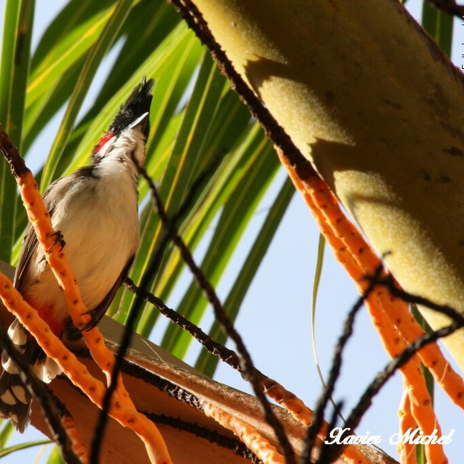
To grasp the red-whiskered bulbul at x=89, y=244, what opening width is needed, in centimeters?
~4.9 cm
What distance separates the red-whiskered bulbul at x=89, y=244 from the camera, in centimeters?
~53.2 cm
